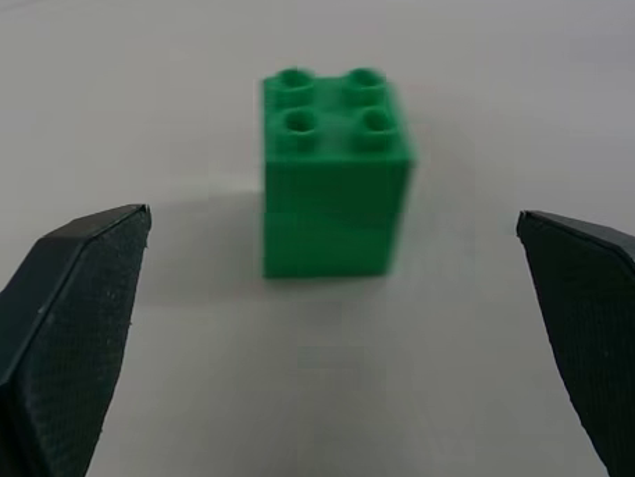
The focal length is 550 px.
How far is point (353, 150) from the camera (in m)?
0.117
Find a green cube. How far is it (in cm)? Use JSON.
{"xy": [336, 174], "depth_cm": 11.6}
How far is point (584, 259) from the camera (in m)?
0.080
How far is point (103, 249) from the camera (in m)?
0.078
